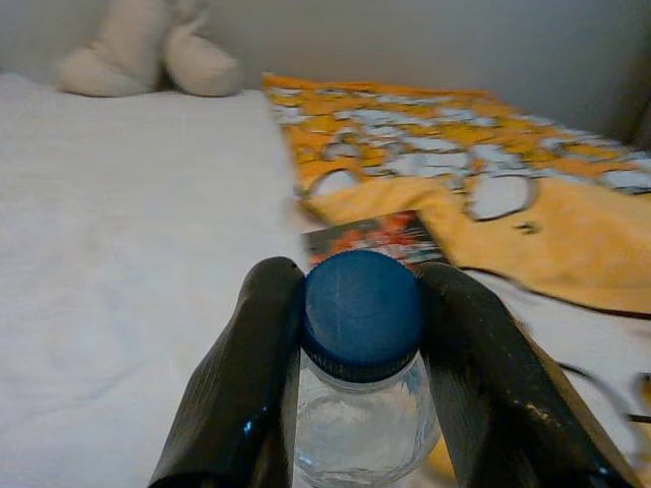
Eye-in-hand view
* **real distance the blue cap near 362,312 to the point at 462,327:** 21mm
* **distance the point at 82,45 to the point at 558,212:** 1262mm
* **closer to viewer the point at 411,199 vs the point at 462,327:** the point at 462,327
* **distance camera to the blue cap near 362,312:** 85mm
